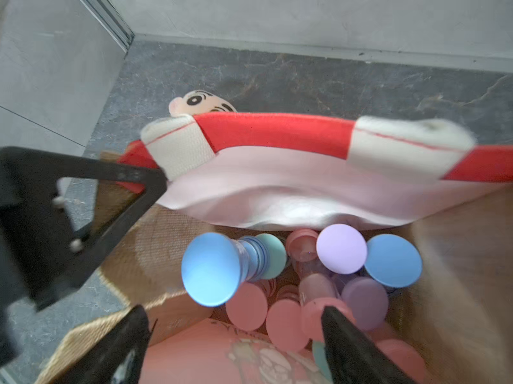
The forward offset of the bag @ x=309, y=157 from the gripper's fingertips along the approach axis is 0.066 metres.
To center on the bag @ x=309, y=157, the arm must translate right.
